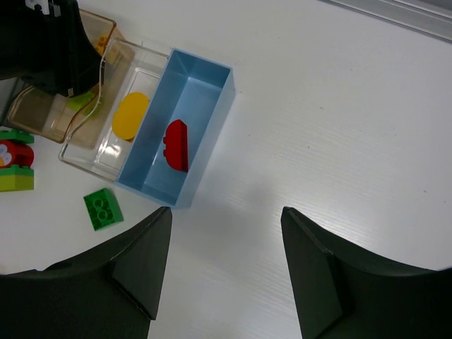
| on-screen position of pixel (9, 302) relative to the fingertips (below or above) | below |
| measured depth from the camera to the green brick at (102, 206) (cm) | 35 |
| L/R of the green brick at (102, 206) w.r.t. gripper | left |
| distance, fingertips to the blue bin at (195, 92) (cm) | 27 |
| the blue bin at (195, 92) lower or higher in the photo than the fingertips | higher |
